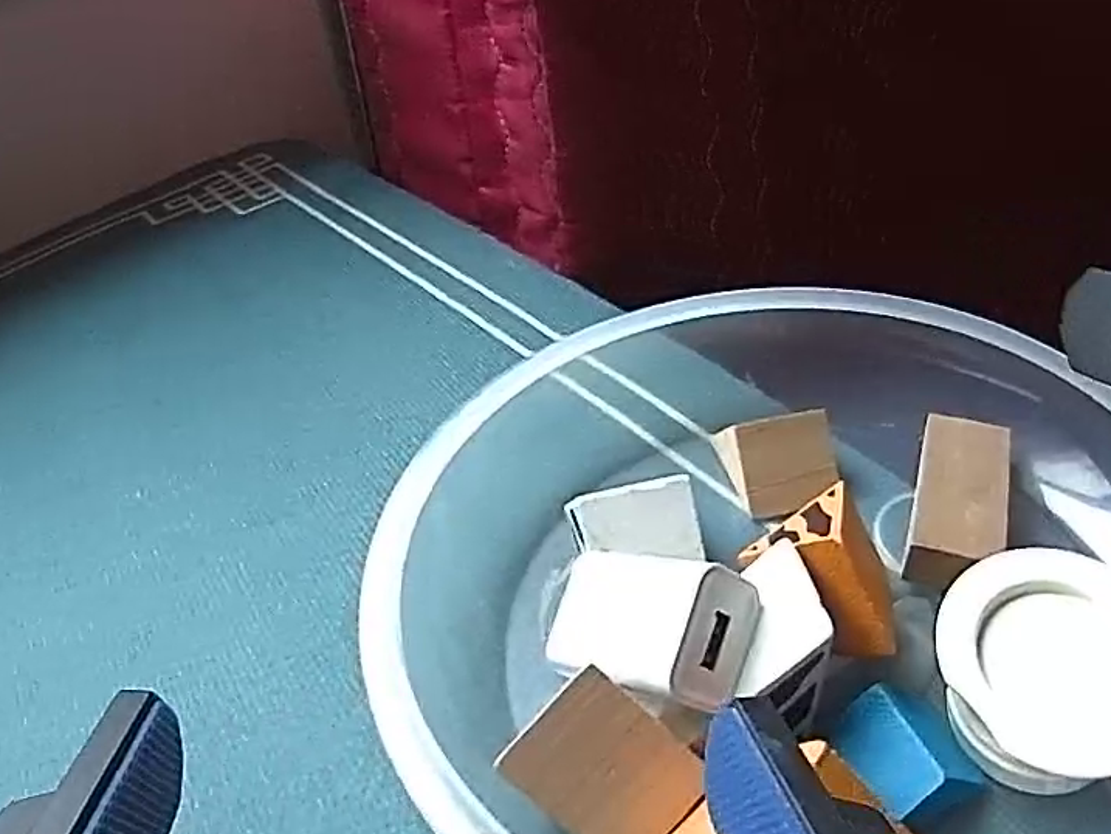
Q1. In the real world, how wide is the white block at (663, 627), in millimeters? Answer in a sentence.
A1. A gripper closing on the white block at (663, 627) needs an opening of about 28 mm.

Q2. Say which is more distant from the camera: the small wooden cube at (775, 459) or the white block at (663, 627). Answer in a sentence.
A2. Of the small wooden cube at (775, 459) and the white block at (663, 627), the more distant from the viewpoint is the small wooden cube.

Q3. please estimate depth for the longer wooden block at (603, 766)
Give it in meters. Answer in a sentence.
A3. In camera coordinates, the longer wooden block at (603, 766) has a depth of 0.18 m.

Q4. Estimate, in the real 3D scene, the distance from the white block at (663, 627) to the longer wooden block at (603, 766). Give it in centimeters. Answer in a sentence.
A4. In the real scene, the white block at (663, 627) and the longer wooden block at (603, 766) are separated by 3 cm, point to point.

